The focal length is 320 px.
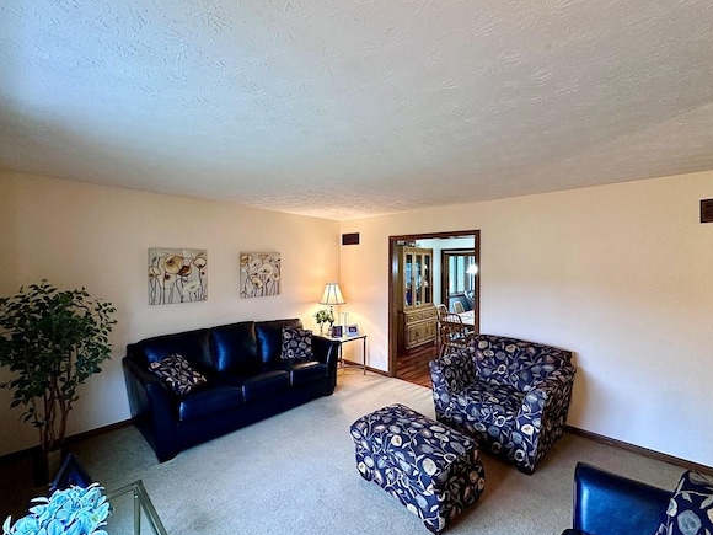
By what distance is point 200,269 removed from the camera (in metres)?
3.73

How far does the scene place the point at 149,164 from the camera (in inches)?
94.1

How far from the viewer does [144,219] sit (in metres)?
3.29

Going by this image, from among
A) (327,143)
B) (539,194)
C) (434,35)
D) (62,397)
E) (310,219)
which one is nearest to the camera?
(434,35)

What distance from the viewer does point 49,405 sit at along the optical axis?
2.42m

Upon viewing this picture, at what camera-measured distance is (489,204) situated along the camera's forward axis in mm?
3872

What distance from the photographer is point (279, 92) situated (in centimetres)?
143

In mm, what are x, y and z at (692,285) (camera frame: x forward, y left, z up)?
(2763, -2741, -147)

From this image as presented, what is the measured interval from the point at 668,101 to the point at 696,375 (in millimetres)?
2415

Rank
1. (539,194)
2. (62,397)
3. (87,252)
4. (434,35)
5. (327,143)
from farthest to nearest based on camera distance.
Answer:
(539,194) → (87,252) → (62,397) → (327,143) → (434,35)

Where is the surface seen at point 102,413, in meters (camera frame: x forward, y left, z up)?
(3.07, 2.46, -1.41)

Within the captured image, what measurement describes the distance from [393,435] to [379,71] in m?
2.19

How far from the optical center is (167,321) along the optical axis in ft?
11.4

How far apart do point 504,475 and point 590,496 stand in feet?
4.10

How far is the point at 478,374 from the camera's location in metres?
3.42

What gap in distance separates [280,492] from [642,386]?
3173 millimetres

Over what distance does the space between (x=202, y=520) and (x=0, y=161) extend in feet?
9.61

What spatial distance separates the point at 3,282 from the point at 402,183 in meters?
3.47

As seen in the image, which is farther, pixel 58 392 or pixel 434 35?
pixel 58 392

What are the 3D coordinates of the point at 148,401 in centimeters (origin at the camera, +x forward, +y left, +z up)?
(261, 171, -109)

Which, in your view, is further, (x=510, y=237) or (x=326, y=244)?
(x=326, y=244)

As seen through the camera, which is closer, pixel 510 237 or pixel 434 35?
pixel 434 35

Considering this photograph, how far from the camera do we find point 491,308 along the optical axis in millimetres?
3870
